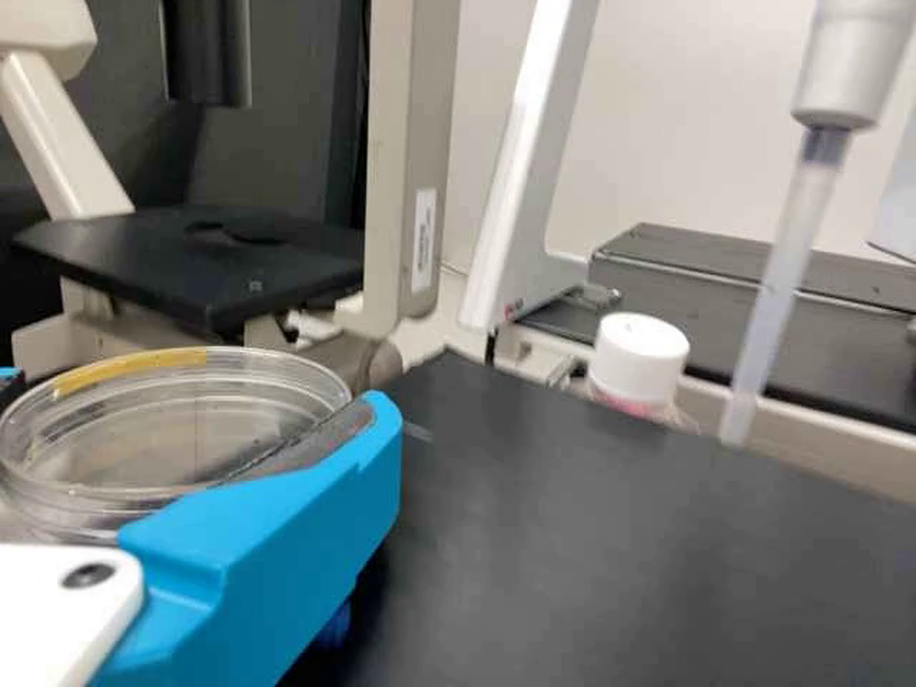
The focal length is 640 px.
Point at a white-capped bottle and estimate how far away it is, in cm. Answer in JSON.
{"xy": [640, 362], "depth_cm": 26.9}
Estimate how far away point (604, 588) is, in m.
0.17
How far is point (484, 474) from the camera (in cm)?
21.2
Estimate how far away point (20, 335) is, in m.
0.41
